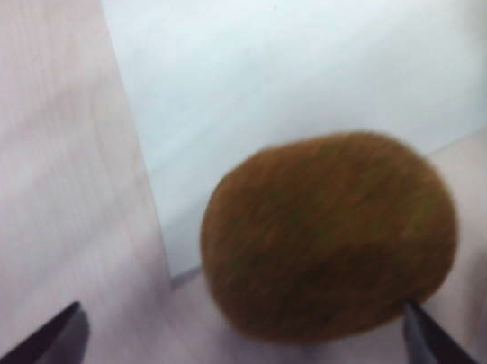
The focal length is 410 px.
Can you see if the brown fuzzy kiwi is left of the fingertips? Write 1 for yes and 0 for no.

0

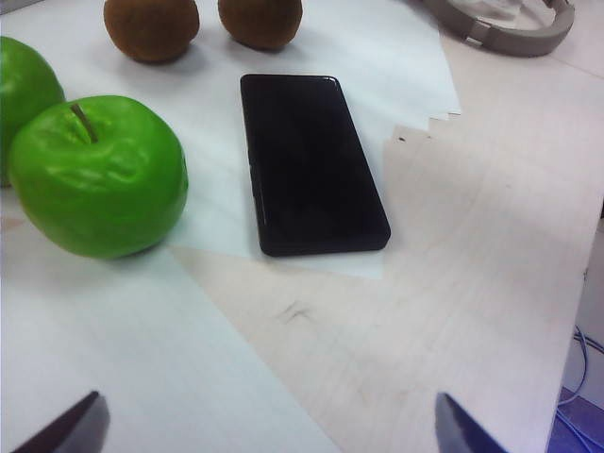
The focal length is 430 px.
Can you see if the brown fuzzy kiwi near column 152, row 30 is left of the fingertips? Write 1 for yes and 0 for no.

1

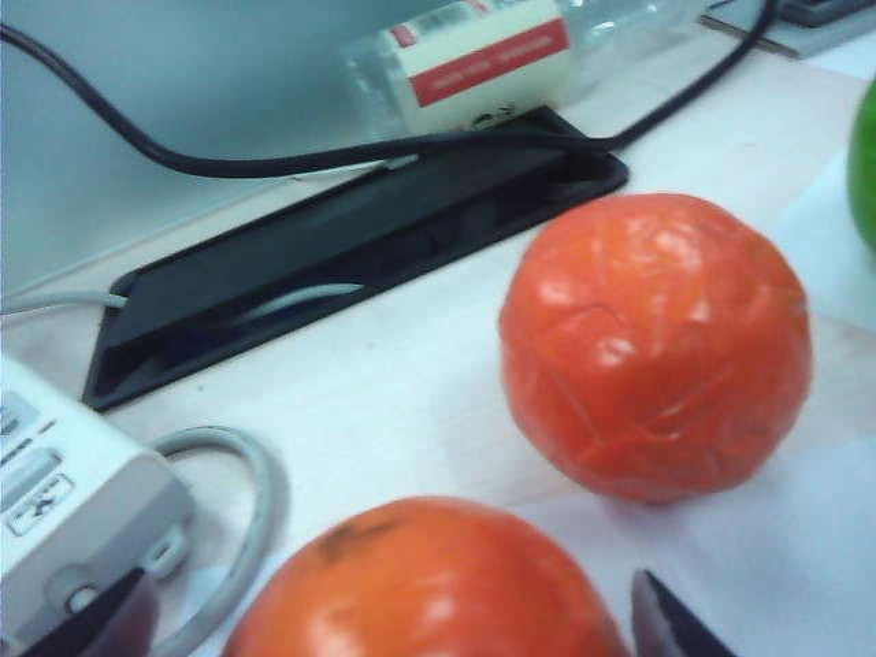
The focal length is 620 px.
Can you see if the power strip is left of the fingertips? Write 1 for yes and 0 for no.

1

